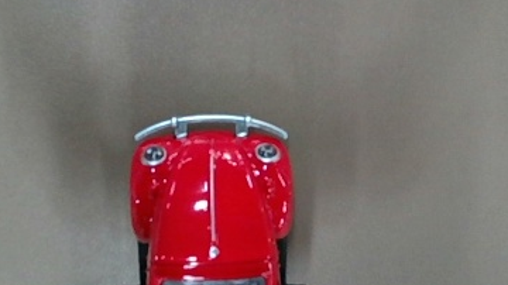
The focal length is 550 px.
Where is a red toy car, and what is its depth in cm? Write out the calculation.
Location: (210, 186)
Opposite edges: (146, 277), (282, 277)
Size in the image = 282 - 146 = 136 px
Actual size ≈ 3.4 cm
Distance from the camera = focal length · actual size / size in the image = 550 · 3.4 / 136 = 13.8 cm
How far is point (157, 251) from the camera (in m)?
0.132
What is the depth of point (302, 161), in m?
0.168
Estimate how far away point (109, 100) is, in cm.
16.0
